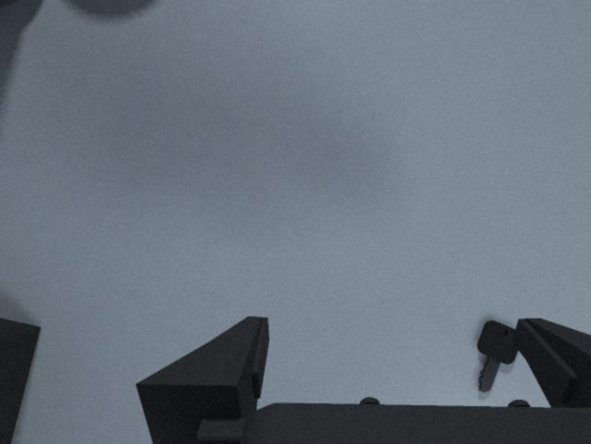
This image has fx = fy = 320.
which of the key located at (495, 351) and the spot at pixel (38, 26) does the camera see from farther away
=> The spot at pixel (38, 26).
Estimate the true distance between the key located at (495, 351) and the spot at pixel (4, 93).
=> 0.351 m.
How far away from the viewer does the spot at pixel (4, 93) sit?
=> 0.217 m.
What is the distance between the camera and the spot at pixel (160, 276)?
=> 0.199 m.
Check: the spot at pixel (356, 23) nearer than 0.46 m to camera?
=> Yes.
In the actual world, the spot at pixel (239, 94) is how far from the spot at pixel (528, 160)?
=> 0.184 m.
